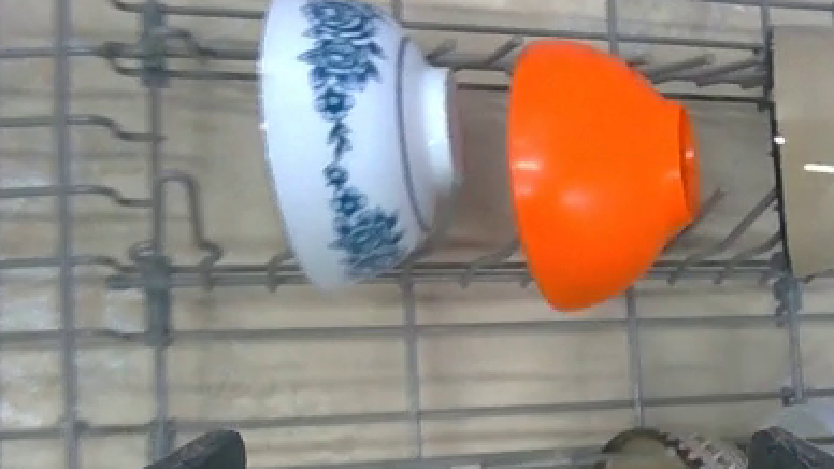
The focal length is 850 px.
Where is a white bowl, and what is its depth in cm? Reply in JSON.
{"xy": [355, 110], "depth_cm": 28.7}
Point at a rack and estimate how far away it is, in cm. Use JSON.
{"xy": [69, 315], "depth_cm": 37.1}
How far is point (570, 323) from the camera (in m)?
0.428
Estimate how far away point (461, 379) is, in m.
0.416
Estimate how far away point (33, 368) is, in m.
0.369
